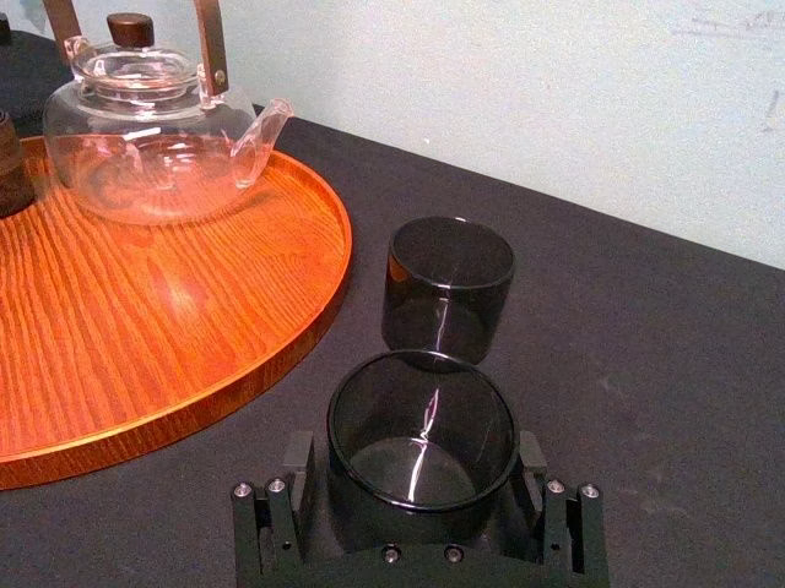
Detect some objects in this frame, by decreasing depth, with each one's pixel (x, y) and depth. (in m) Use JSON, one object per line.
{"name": "clear glass teapot", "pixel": [142, 132], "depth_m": 0.297}
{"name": "round wooden tray", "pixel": [119, 342], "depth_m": 0.250}

